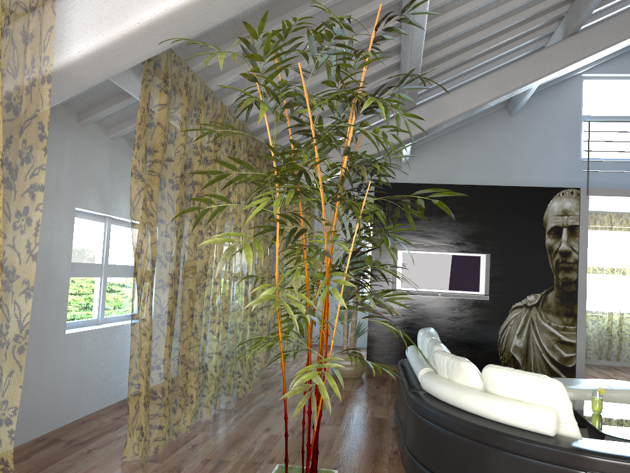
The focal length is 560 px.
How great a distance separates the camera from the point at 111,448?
3.68 meters

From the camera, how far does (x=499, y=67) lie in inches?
295

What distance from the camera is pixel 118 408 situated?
4.70 m

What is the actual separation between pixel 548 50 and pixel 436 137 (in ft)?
11.0

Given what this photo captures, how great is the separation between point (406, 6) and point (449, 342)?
613 cm

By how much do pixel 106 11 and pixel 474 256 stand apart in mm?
6429

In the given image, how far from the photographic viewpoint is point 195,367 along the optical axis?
1053 cm

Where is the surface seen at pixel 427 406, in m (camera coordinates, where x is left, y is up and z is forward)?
(-0.63, -0.96, 3.18)

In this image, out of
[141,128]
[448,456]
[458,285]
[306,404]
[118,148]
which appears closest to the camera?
[448,456]

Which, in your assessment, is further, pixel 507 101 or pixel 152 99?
pixel 507 101

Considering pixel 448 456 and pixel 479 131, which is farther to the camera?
pixel 479 131

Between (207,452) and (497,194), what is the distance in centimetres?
577

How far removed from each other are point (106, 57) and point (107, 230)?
2570 millimetres

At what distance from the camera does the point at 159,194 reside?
7.09 meters

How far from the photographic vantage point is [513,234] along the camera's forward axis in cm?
793

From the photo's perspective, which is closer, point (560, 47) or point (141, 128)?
point (560, 47)

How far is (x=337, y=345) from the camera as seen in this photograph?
386 inches

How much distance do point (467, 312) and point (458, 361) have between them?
4.97 m

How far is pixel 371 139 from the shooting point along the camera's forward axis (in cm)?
225

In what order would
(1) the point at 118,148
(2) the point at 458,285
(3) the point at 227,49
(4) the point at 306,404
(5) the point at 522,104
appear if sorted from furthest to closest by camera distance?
(5) the point at 522,104, (2) the point at 458,285, (4) the point at 306,404, (1) the point at 118,148, (3) the point at 227,49

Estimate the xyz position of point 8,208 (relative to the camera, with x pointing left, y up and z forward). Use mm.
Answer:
(3736, 338, 6862)

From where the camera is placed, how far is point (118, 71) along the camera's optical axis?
108 inches

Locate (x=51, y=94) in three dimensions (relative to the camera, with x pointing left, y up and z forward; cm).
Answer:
(125, 68, 268)
